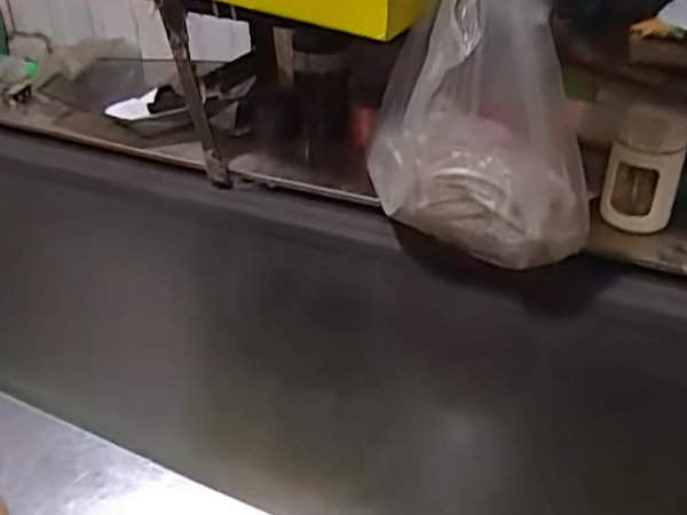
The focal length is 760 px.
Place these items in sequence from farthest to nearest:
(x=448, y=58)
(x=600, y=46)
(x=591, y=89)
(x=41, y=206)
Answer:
(x=41, y=206), (x=591, y=89), (x=600, y=46), (x=448, y=58)

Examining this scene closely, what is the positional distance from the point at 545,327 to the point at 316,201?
1.143ft

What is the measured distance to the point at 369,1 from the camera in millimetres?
1021

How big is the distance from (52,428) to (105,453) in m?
0.06

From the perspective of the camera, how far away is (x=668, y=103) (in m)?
0.93

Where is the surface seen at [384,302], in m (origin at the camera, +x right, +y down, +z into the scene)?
(0.044, 0.049, 0.854)

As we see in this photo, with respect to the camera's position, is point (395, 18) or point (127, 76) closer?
point (395, 18)

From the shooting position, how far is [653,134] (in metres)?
0.90

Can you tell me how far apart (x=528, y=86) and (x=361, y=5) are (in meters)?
0.40

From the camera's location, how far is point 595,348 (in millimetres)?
805

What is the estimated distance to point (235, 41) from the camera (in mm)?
1044

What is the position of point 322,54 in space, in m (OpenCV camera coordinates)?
(-0.030, -0.284, 1.047)

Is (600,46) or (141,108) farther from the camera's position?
(141,108)

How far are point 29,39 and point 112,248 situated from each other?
20.47 inches

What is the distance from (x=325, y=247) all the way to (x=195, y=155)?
0.28 meters

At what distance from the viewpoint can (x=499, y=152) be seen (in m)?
0.77

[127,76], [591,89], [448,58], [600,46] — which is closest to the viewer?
[448,58]

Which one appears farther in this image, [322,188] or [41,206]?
[41,206]

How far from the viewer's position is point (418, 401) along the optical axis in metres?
0.80

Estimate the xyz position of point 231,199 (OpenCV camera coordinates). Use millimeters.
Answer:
(-155, -81, 1041)

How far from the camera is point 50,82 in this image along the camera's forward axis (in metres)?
1.14

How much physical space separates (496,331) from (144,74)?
0.80 meters

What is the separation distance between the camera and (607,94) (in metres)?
1.03
